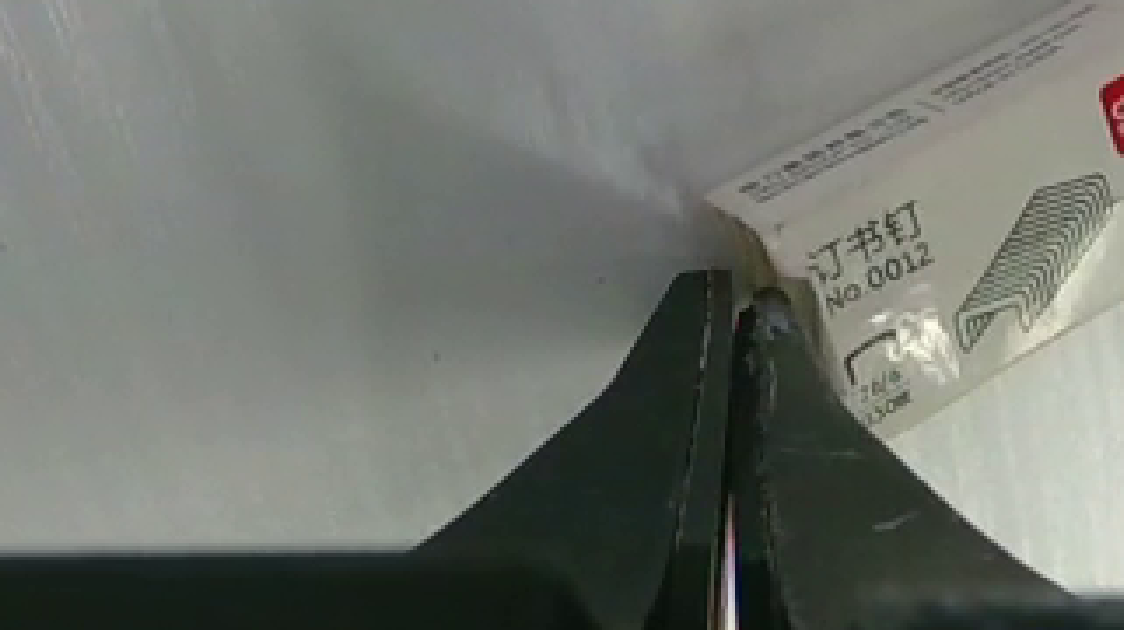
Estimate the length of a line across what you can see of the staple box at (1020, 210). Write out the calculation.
Physical size ≈ 3.2 cm
Opposite edges: (944, 66), (1080, 323)
Size in pixels = √((1080 − 944)² + (323 − 66)²) = 291 px
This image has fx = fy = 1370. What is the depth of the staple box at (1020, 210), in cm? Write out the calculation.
Depth = focal length × physical size ÷ size in pixels = 1370 × 3.2 ÷ 291 = 15.1 cm
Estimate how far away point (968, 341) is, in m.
0.15
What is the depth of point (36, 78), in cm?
11.5
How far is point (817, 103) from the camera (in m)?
0.15
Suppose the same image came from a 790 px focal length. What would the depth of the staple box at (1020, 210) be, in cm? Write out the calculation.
Depth = focal length × physical size ÷ size in pixels = 790 × 3.2 ÷ 291 = 8.7 cm
